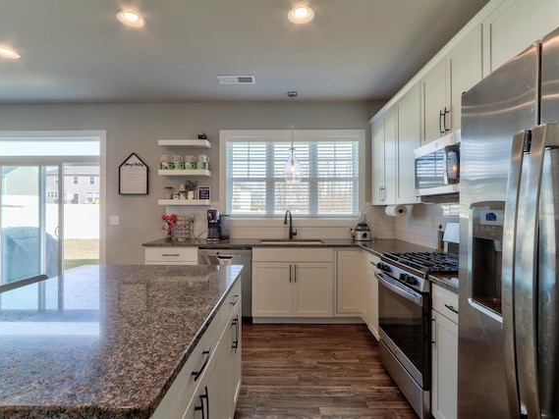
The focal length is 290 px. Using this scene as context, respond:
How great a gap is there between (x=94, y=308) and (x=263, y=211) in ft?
9.13

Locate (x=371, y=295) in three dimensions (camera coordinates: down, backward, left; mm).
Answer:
(840, -2813, -897)

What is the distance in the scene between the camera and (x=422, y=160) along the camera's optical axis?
2211 mm

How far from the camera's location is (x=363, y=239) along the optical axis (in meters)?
3.41

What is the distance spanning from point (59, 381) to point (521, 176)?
4.06 ft

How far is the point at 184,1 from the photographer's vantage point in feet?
6.24

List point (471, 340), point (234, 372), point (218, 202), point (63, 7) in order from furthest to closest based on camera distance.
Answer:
point (218, 202)
point (63, 7)
point (234, 372)
point (471, 340)

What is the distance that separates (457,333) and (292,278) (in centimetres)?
189

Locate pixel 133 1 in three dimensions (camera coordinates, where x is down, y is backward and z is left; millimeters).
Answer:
(-1376, -1914, 968)

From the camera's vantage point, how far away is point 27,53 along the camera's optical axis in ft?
8.41

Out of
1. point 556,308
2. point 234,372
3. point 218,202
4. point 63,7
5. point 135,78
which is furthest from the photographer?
point 218,202

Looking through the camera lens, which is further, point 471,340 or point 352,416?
point 352,416

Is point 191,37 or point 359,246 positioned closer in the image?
point 191,37

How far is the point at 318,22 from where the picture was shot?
83.3 inches

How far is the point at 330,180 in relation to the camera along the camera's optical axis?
3784mm

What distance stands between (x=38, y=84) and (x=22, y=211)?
172cm

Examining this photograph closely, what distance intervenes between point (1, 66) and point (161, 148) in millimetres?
1614

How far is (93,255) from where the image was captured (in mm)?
3853

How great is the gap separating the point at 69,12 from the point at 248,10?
1.25 m

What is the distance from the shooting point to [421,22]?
6.95 ft

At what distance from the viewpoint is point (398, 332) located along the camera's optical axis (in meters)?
2.00

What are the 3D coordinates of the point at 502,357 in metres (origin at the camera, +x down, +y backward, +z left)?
(0.49, -0.96, -0.74)

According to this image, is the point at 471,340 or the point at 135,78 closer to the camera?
the point at 471,340
